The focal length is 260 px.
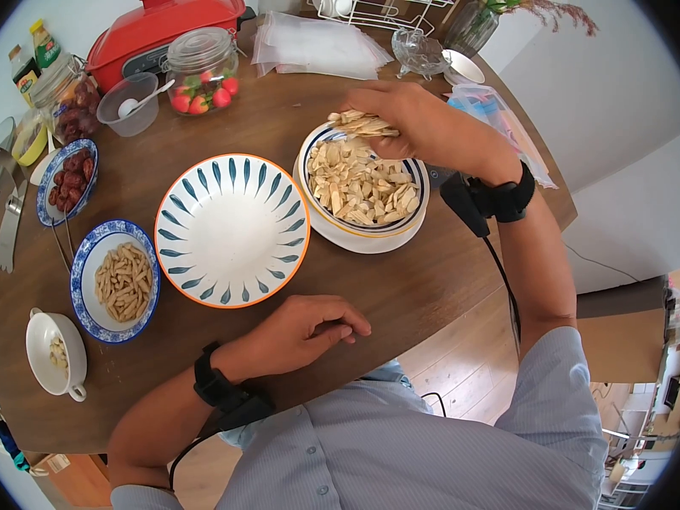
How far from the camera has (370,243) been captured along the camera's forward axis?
33.7cm

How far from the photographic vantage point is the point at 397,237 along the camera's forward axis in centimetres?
34.6

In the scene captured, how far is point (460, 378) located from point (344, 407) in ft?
3.860

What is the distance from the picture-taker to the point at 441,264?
0.380 m

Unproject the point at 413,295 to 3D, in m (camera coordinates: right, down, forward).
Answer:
(0.105, 0.058, 0.355)

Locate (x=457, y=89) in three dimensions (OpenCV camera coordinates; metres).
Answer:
(0.230, -0.314, 0.387)

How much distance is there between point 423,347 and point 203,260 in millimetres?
1094

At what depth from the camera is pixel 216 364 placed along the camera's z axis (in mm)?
220

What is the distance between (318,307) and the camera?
0.251 metres

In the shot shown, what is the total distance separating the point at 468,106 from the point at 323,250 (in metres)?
0.377

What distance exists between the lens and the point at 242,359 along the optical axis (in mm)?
224

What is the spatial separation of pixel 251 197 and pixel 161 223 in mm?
121

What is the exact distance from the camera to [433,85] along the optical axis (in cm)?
47.8

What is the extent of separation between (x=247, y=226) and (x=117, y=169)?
254 millimetres

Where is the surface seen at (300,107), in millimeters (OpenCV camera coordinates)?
(-62, -245, 378)

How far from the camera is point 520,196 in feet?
0.594

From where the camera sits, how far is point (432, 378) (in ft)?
3.736
